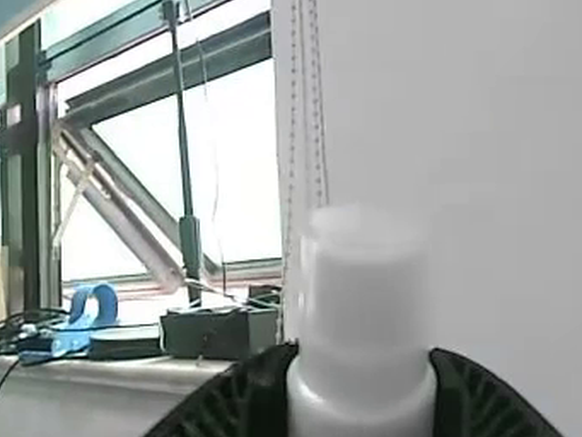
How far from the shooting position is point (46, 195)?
1.244 meters

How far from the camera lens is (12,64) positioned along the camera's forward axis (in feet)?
4.175

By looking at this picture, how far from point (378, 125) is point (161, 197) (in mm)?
535

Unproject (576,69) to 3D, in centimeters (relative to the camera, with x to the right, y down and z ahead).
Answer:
(20.2, -10.7, 52.6)

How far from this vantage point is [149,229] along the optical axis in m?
1.163

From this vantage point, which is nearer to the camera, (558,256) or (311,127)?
(558,256)

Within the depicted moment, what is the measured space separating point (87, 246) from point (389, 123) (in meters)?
0.743

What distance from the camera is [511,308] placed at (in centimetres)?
59.9

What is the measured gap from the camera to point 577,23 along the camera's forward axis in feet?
1.715

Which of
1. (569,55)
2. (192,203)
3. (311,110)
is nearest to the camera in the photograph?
(569,55)

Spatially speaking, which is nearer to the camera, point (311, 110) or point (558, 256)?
point (558, 256)

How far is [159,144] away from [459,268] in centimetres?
61.1

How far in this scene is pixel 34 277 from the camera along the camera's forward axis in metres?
1.254

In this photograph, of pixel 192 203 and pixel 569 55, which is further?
pixel 192 203

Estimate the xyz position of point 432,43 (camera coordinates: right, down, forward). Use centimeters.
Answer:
(11.4, -14.2, 61.1)

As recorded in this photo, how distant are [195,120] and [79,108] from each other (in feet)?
1.026

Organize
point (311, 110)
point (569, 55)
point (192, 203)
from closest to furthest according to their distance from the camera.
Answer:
point (569, 55), point (311, 110), point (192, 203)

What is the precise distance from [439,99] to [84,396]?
24.10 inches

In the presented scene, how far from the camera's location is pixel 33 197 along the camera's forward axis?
1249 mm

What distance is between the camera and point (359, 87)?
673 mm

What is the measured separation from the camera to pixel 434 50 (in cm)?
61.1

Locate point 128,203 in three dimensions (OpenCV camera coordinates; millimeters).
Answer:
(-236, -22, 1187)

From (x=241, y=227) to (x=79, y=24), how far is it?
1.471 ft
